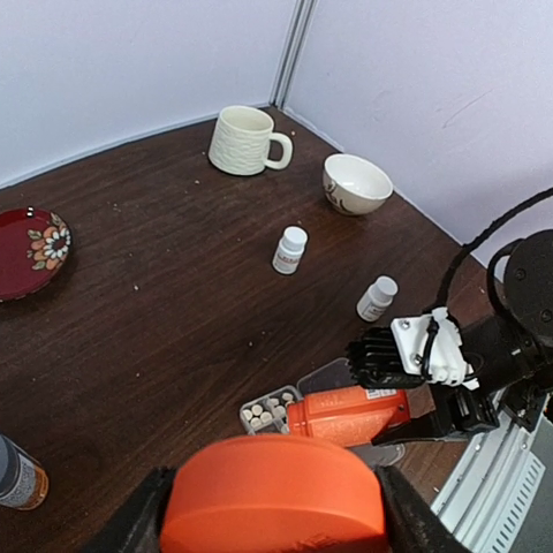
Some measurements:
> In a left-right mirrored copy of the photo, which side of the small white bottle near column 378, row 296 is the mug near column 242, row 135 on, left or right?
right
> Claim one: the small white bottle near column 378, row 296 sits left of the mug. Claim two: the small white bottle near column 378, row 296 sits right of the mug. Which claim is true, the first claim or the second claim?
the second claim
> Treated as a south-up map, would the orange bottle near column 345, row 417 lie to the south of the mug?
no
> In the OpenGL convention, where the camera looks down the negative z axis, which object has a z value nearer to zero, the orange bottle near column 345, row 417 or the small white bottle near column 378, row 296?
the orange bottle
